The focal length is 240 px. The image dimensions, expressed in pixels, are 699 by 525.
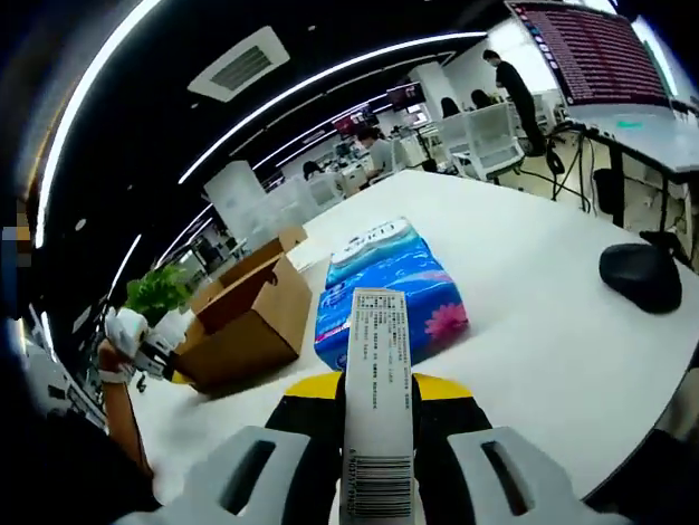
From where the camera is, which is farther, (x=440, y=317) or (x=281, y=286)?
(x=281, y=286)

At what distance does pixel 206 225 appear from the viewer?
508.7 centimetres

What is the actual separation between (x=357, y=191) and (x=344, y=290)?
2.834m

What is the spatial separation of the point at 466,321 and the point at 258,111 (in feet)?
15.099

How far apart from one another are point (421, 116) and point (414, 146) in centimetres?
53.8

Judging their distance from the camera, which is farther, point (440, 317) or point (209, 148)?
point (209, 148)

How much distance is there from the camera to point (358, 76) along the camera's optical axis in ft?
12.079

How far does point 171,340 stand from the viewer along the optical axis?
72.9 cm

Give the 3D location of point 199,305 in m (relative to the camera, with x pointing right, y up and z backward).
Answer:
(-0.370, -0.101, -0.485)

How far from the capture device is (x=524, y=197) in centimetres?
30.8

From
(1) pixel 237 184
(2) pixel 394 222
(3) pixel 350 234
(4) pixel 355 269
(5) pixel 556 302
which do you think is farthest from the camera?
(1) pixel 237 184

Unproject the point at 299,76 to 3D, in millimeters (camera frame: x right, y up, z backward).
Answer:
(-893, 3099, -2955)

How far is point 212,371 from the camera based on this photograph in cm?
31.7

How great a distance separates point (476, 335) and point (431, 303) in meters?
0.055

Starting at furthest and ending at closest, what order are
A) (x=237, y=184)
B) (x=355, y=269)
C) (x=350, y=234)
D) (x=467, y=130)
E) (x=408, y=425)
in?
(x=237, y=184)
(x=467, y=130)
(x=350, y=234)
(x=355, y=269)
(x=408, y=425)

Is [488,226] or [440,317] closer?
[440,317]

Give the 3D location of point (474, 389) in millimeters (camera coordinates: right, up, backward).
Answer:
(91, -94, -139)

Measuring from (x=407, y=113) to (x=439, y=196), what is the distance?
3422mm

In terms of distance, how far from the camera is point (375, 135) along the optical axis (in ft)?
8.804

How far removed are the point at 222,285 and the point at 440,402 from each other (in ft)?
2.143

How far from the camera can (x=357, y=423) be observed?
0.247 ft

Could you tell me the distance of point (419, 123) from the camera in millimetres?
3105

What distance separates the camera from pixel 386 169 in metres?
2.568
